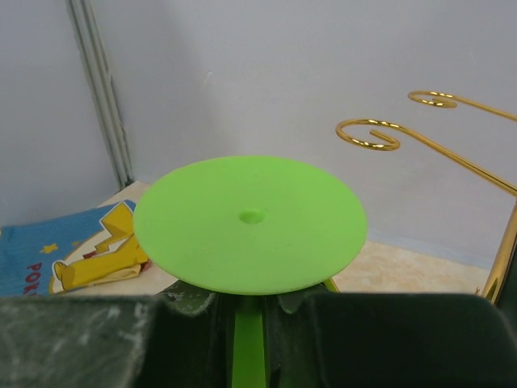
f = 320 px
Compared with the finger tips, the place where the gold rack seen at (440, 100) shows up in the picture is higher.
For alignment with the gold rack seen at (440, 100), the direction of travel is right.
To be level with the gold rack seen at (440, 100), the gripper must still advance 30.7 centimetres.
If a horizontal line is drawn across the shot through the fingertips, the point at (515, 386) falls below it.
